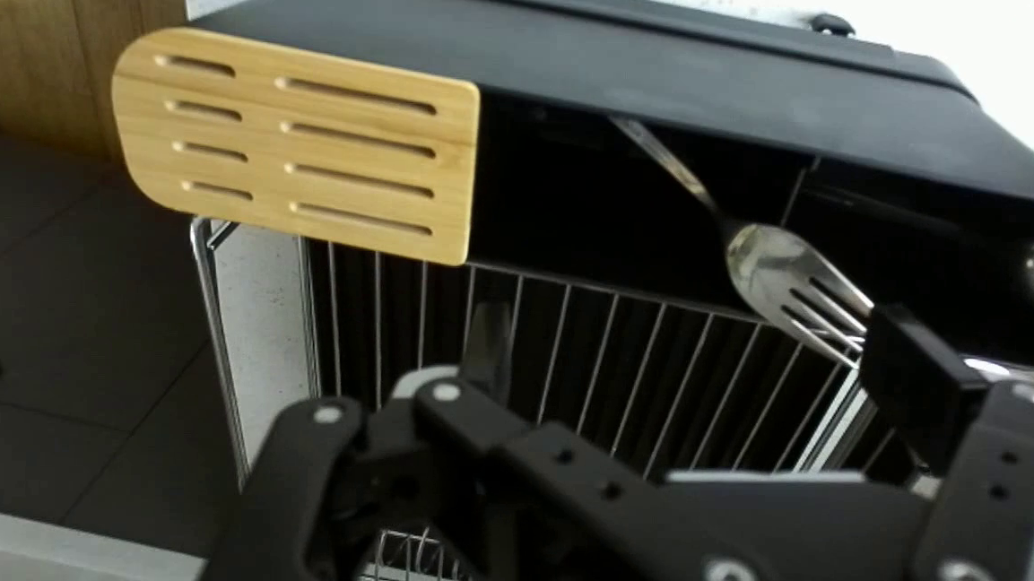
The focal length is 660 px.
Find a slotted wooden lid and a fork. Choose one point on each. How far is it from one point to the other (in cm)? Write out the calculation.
Slotted wooden lid: pixel (291, 140), depth ≈ 19.4 cm
Fork: pixel (790, 281), depth ≈ 21.0 cm
Gap across the image ≈ 15.9 cm
Depth gap = 21.0 - 19.4 = 1.6 cm
Distance = √(gap across the image² + depth gap²) = √(15.9² + 1.6²) = 16.0 cm
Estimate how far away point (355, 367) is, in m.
0.40
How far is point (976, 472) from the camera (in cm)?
8.8
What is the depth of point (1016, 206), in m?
0.18
